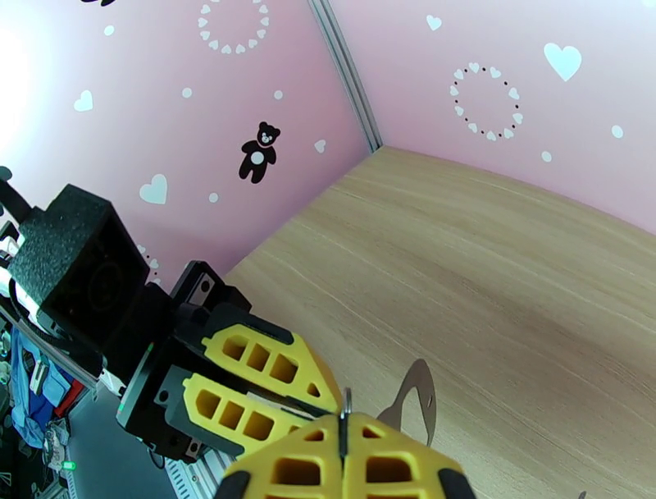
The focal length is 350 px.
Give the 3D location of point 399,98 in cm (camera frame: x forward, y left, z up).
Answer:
(77.3, -14.3, 39.3)

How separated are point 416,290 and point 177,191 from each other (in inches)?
20.99

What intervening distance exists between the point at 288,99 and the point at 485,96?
1.492ft

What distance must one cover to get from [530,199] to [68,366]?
1.101 metres

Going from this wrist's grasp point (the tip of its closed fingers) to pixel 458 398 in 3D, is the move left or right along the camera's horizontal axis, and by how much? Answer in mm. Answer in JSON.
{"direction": "right", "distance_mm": 146}

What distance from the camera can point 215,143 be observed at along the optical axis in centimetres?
69.8

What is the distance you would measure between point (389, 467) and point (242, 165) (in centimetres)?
77.4

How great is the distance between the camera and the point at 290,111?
2.552 feet

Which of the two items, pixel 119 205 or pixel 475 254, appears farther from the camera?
pixel 119 205

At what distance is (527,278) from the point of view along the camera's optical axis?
1.550 ft

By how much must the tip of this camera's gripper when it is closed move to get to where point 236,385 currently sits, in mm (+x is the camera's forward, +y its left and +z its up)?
(45, 47, -4)

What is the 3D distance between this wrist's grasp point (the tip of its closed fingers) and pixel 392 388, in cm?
37.4

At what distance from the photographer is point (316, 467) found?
0.070 metres

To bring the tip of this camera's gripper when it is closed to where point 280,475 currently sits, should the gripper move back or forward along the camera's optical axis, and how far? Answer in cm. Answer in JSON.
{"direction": "back", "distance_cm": 2.1}

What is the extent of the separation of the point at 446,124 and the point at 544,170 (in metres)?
0.251

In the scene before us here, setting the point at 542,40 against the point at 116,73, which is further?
the point at 116,73

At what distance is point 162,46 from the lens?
534 mm

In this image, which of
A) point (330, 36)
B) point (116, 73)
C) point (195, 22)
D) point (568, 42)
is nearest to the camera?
point (568, 42)

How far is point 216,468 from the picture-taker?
422 mm

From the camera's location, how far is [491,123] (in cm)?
61.1

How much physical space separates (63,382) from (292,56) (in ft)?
3.405

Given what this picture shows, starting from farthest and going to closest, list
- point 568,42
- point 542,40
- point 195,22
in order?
point 195,22 > point 542,40 > point 568,42

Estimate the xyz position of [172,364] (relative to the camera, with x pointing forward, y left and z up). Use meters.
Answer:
(0.132, 0.073, -0.046)

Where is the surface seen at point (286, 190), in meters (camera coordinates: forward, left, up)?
(0.851, 0.137, 0.172)

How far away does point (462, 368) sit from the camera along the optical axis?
421 millimetres

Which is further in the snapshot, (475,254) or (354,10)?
(354,10)

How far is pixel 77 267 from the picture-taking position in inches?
3.34
